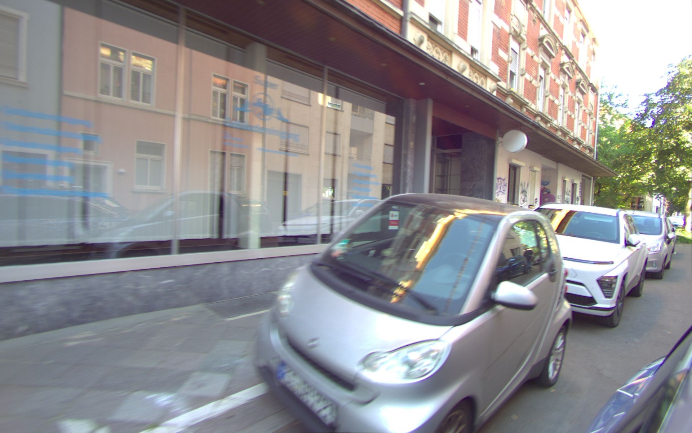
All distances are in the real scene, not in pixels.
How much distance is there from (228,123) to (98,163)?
149cm

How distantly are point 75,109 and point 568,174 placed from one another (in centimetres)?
1802

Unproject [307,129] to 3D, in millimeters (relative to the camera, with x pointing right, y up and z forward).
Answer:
(-578, 1353, 6083)

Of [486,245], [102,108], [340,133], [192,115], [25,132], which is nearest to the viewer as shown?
[486,245]

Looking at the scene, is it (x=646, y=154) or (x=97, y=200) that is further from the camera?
(x=646, y=154)

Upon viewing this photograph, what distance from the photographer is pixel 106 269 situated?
3.65 meters

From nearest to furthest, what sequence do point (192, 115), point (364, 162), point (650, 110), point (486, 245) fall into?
1. point (486, 245)
2. point (192, 115)
3. point (364, 162)
4. point (650, 110)

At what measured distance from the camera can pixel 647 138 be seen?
913 inches

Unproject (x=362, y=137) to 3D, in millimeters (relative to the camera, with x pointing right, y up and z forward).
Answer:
(421, 1430, 7089)

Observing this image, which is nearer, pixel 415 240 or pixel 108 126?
pixel 415 240

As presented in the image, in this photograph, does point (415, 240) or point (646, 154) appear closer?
point (415, 240)

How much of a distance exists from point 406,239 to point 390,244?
0.23 m

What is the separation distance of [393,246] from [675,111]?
26672mm

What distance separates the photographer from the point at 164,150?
4444 millimetres

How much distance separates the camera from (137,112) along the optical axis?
4231 mm

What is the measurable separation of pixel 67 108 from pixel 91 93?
0.29 metres

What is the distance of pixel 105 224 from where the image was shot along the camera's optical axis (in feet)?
13.3

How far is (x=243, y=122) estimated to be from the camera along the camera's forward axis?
5.12 m

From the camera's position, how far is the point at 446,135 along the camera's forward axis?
1082 cm

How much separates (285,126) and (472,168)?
6.26 meters

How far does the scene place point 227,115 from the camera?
4509mm

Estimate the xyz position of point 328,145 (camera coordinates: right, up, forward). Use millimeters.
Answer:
(-240, 1152, 6402)

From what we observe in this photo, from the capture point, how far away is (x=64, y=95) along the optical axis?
3.74 m
